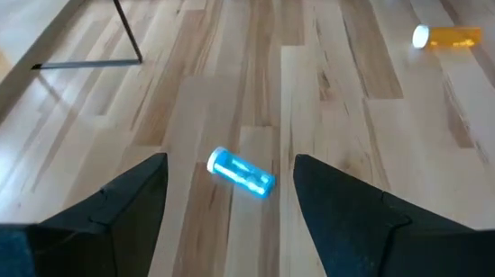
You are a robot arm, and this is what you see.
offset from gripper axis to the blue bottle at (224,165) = 0.4 centimetres right / 8.5 centimetres down
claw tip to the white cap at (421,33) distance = 37.2 centimetres
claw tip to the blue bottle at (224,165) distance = 17.7 centimetres
